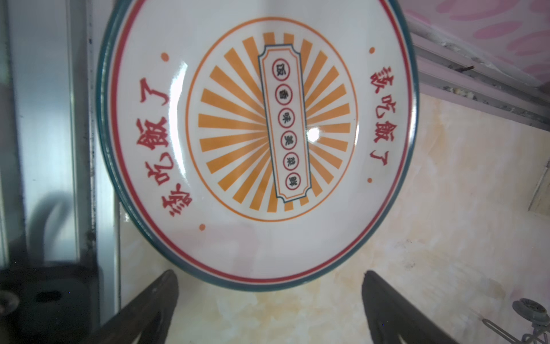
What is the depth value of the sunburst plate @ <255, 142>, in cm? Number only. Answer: 13
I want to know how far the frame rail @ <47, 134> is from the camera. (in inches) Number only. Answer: 4
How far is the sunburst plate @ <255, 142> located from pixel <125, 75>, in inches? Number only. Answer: 3
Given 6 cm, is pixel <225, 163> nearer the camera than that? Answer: No.
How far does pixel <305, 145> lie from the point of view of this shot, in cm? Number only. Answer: 14
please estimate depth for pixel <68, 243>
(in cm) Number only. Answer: 11
